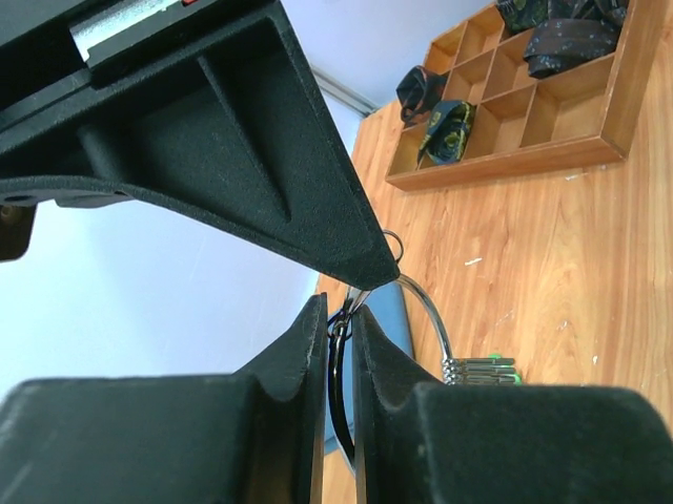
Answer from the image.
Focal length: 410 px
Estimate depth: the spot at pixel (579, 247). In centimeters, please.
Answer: about 39.7 centimeters
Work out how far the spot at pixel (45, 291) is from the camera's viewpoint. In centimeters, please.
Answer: about 64.5 centimeters
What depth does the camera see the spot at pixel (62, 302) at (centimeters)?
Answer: about 65.6 centimeters
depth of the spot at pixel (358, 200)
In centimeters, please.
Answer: about 11.9 centimeters
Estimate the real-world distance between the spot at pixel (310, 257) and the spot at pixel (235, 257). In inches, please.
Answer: about 27.9 inches
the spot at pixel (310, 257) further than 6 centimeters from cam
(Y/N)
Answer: Y
